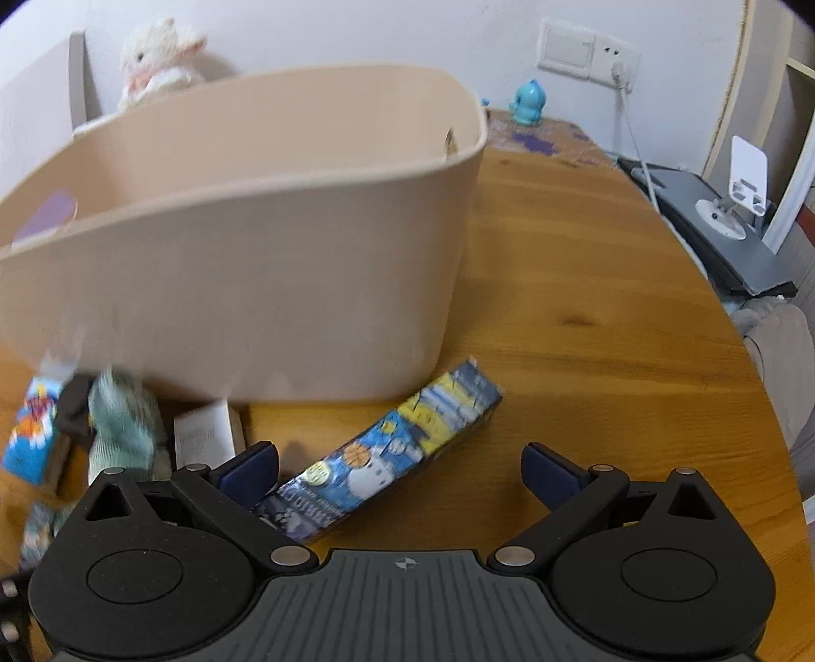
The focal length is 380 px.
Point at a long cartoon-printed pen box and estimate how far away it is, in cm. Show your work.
Location: (462, 398)
Endpoints: (364, 431), (397, 479)
Apparent span = √((397 − 364)² + (479 − 431)²) = 58 px
Real span ≈ 2.2 cm
Depth = focal length × real span ÷ apparent span = 380 × 2.2 ÷ 58 = 14.4 cm
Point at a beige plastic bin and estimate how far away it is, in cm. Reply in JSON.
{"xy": [264, 238], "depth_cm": 8.7}
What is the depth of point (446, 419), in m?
0.150
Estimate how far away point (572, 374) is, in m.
0.192
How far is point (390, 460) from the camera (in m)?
0.138
